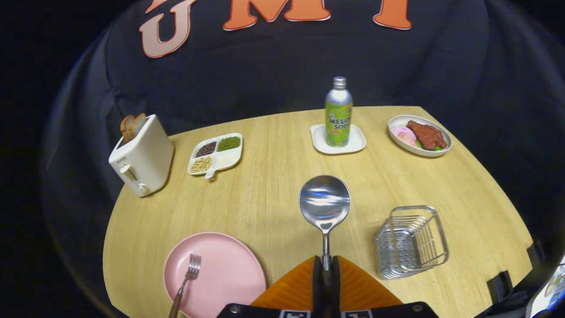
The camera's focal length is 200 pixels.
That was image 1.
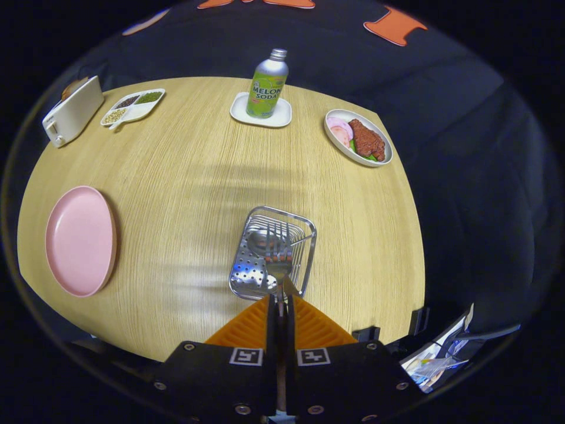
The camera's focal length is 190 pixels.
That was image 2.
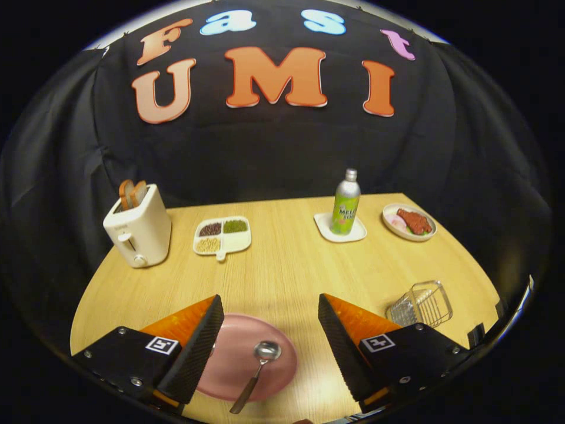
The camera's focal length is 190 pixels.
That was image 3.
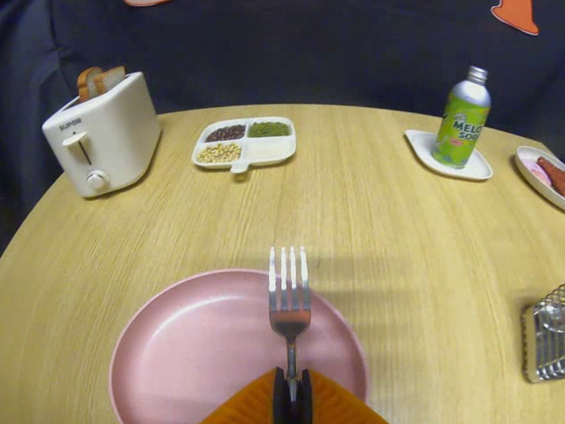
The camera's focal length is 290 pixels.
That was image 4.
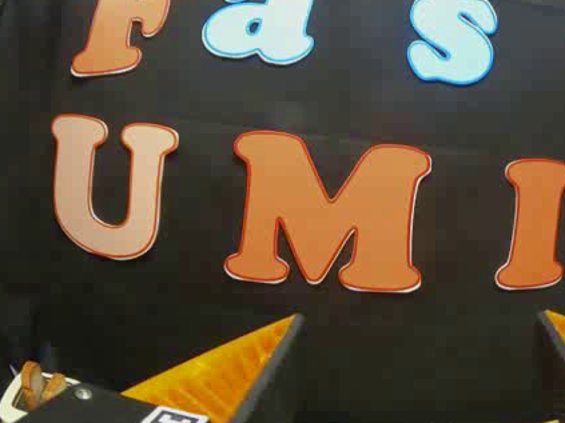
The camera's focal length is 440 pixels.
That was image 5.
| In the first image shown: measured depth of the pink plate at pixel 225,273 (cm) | 27 |
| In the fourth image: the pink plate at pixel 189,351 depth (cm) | 21 |
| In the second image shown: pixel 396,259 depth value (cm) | 33 |
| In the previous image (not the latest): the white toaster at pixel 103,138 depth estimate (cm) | 33 |
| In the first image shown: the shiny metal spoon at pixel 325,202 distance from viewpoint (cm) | 15 |
